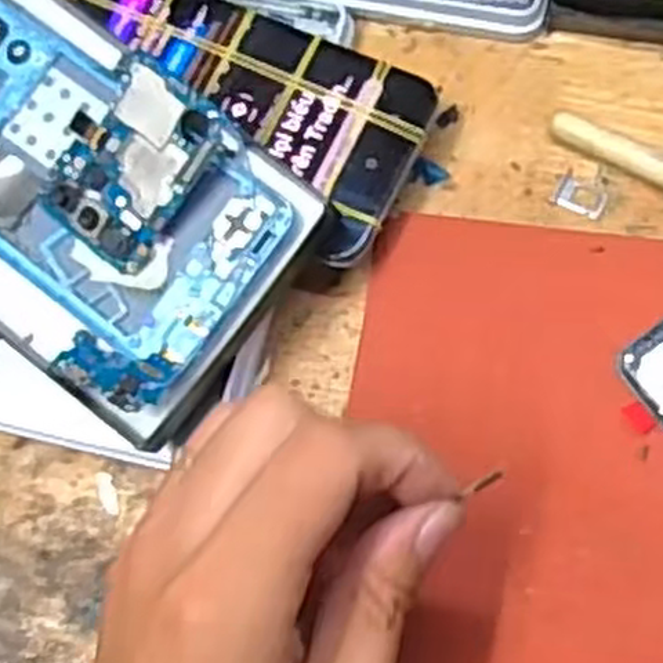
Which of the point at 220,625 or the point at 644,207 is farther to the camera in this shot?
the point at 644,207

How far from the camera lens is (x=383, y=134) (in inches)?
13.81

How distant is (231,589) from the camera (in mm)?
224

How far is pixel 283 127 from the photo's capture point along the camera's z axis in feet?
1.17

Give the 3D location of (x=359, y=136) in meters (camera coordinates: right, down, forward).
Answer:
(0.010, -0.066, 0.352)

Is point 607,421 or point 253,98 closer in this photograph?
point 607,421

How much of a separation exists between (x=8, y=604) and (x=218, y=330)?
115 millimetres

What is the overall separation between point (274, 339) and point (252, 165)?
0.197 ft

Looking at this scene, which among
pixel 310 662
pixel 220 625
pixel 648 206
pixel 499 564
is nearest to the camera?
pixel 220 625

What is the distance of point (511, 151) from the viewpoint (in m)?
0.37

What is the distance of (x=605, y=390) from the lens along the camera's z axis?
328 millimetres

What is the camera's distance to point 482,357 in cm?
34.1

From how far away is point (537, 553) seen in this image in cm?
31.7

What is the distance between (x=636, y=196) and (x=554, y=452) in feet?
0.32

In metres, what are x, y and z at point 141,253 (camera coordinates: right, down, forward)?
(-0.063, -0.026, 0.349)

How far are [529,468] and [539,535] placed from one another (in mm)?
22

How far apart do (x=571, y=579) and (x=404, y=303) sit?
0.11 metres

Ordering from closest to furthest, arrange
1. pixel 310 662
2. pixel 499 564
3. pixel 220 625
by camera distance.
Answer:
pixel 220 625 < pixel 310 662 < pixel 499 564

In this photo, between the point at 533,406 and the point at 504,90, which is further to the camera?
the point at 504,90

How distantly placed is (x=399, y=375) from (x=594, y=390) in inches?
2.58

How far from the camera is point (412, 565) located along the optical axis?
256 millimetres

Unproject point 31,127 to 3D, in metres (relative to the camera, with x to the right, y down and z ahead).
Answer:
(-0.103, -0.070, 0.368)

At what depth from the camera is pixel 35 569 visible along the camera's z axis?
0.35 m
